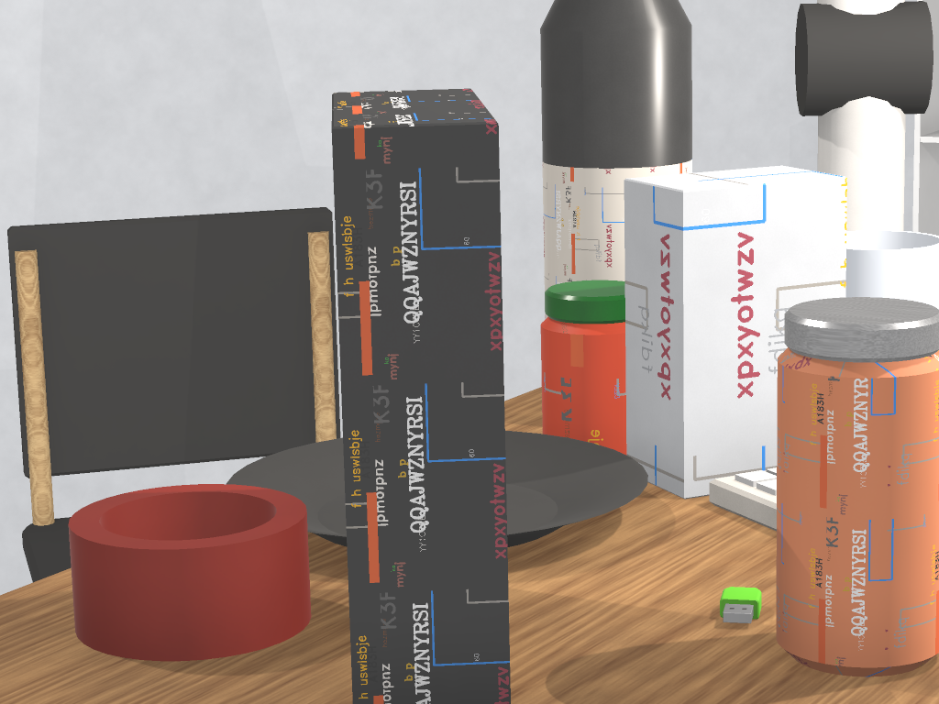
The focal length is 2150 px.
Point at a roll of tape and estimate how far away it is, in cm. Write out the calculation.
Position in the image: (190, 577)
Edges: (72, 578), (308, 566)
Apparent span = √((308 − 72)² + (578 − 566)²) = 236 px
Physical span ≈ 10.0 cm
Distance from the camera = focal length × physical span / apparent span = 2150 × 10.0 / 236 = 91.1 cm
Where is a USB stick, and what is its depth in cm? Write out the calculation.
Position in the image: (740, 604)
Edges: (720, 605), (760, 605)
Apparent span = 760 − 720 = 40 px
Physical span ≈ 1.7 cm
Distance from the camera = focal length × physical span / apparent span = 2150 × 1.7 / 40 = 91.4 cm
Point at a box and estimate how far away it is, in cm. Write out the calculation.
Position in the image: (719, 311)
Edges: (735, 170), (735, 473)
Apparent span = 473 − 170 = 303 px
Physical span ≈ 16.0 cm
Distance from the camera = focal length × physical span / apparent span = 2150 × 16.0 / 303 = 113.5 cm
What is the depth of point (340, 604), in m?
0.954
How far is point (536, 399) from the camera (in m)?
1.343
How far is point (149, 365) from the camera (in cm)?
280.5
